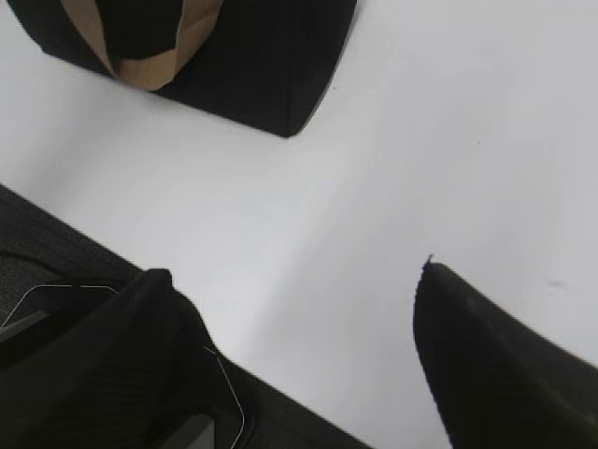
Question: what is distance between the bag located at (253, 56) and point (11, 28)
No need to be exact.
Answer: 11 in

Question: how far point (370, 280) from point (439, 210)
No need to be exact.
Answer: 3 in

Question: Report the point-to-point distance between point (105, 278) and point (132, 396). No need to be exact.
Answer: 41 in

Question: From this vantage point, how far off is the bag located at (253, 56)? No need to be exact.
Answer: 12 in

